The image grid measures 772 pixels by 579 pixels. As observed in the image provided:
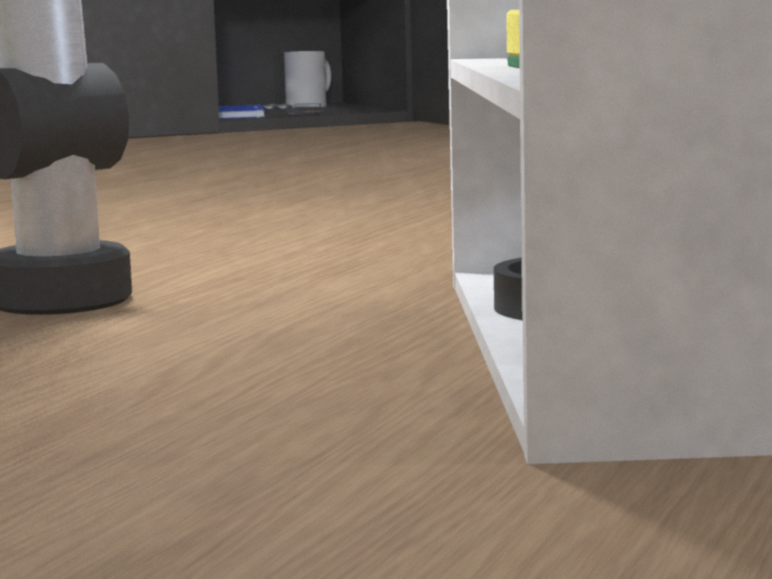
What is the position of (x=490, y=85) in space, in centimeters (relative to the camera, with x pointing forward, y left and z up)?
(72.6, -5.0, 9.8)

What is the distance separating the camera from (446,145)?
2.03 meters

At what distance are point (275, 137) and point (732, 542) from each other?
1761 mm

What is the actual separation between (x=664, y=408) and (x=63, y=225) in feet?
1.57

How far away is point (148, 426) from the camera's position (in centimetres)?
69.1

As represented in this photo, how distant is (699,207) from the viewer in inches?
23.70

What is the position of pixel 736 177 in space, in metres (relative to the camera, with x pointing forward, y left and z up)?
(0.600, -0.139, 0.044)

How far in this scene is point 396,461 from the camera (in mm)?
628

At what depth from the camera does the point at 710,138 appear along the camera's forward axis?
0.60 m

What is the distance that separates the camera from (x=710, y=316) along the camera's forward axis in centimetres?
61.0

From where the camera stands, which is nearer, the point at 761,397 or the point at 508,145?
the point at 761,397

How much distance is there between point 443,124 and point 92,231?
1449 millimetres

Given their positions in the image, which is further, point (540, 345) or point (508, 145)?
point (508, 145)

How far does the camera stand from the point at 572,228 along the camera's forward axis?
602 mm

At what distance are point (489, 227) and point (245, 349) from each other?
0.731 ft

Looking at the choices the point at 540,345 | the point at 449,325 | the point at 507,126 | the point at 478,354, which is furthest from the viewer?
the point at 507,126

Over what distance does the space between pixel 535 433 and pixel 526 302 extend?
0.179ft

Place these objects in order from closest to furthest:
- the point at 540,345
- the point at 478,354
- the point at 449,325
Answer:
the point at 540,345, the point at 478,354, the point at 449,325

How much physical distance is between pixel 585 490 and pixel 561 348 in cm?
6.0

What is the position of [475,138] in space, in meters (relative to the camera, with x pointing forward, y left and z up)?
(0.983, -0.058, 0.098)

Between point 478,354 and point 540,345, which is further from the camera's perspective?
point 478,354

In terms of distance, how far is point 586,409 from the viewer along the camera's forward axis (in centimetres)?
61.6

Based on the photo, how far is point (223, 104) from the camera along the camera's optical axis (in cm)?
263.5
